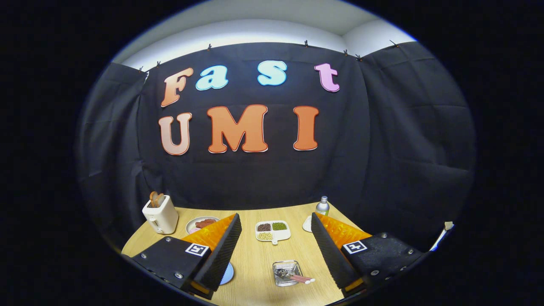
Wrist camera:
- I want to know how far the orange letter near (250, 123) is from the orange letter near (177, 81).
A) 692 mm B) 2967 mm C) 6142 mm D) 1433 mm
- A
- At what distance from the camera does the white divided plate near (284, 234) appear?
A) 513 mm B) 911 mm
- A
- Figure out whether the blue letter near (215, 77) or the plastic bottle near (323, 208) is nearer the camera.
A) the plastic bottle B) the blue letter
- A
